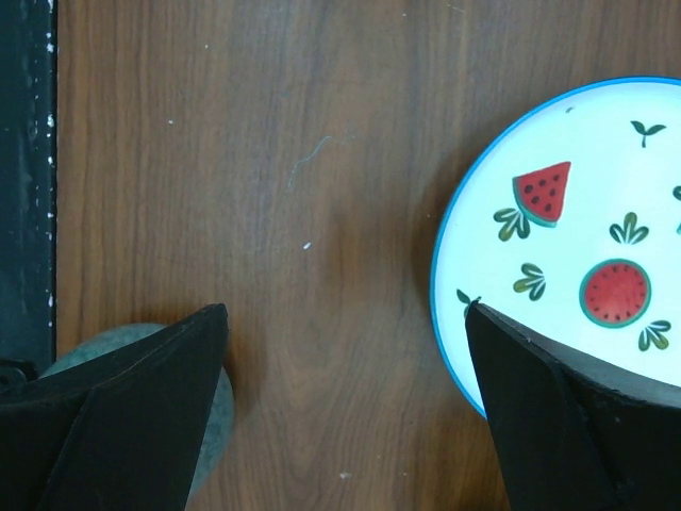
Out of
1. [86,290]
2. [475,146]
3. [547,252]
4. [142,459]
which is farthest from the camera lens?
[86,290]

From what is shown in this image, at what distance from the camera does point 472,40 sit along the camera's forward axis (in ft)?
0.789

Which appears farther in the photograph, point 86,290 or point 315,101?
point 86,290

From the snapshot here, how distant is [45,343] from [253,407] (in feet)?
0.478

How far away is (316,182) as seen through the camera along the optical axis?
257 mm

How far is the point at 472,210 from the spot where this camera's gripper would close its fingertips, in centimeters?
10.7

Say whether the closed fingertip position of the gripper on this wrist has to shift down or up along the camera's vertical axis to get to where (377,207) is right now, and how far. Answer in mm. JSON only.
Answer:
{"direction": "up", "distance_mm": 52}

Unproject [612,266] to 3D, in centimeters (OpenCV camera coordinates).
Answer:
(14.6, 0.3, 23.0)

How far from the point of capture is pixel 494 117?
248 mm

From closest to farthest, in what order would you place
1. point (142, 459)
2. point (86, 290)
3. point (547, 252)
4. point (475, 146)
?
1. point (142, 459)
2. point (547, 252)
3. point (475, 146)
4. point (86, 290)

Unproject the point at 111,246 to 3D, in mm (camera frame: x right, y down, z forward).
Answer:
(-152, -10, 266)

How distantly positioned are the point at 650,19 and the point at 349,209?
0.203m

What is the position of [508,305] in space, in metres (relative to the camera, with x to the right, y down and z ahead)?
(0.088, 0.024, 0.232)

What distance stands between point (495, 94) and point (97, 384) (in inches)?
9.72

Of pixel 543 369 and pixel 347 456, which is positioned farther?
pixel 347 456

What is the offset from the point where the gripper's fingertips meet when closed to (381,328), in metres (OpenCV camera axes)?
(0.023, 0.025, 0.123)

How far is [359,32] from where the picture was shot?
0.241 meters

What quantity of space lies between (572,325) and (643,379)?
0.169 metres

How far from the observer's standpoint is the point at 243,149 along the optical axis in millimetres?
254

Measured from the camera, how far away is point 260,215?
0.856 ft

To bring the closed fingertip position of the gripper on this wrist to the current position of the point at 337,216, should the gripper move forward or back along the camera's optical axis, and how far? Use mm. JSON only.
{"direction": "forward", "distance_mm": 111}

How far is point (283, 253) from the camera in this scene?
0.265 meters

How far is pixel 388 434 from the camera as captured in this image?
11.27 inches

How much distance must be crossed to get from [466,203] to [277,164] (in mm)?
115

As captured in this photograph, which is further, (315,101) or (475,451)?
(475,451)

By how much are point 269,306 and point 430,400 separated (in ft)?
0.409

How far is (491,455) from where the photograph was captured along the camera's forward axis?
0.288 m
